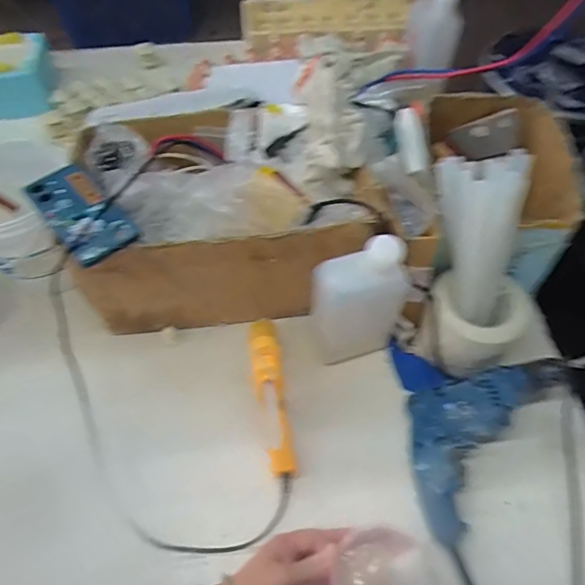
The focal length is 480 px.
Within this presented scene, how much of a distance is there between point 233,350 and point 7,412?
325 millimetres

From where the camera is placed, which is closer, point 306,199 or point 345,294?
point 345,294

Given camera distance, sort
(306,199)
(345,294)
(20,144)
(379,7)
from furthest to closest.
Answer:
(379,7), (20,144), (306,199), (345,294)

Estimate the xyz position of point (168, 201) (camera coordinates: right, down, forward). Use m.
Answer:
(-0.152, -0.113, 0.593)

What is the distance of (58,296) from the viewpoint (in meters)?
0.75

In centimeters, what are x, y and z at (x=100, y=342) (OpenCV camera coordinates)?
(-28.5, 7.5, 71.4)

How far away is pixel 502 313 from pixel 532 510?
0.24 metres

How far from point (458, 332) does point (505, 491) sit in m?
0.21

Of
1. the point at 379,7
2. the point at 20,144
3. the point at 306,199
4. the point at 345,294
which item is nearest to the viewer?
the point at 345,294

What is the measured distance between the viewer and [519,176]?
49.8cm

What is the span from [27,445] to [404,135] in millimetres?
687

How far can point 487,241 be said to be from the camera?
53.1cm

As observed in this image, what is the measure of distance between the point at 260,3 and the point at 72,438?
1.00 m

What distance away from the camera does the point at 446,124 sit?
0.76m

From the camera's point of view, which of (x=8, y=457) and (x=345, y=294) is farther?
(x=8, y=457)

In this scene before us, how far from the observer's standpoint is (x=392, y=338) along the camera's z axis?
0.68 meters

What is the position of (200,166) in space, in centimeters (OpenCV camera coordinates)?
(-13.0, -17.8, 67.8)

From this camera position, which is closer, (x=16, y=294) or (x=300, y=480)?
(x=300, y=480)

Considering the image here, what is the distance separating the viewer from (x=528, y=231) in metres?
0.60

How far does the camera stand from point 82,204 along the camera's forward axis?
565 mm

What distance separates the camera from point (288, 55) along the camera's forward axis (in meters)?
1.00

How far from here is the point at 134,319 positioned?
0.67 m

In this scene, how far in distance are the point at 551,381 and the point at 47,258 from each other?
676 mm
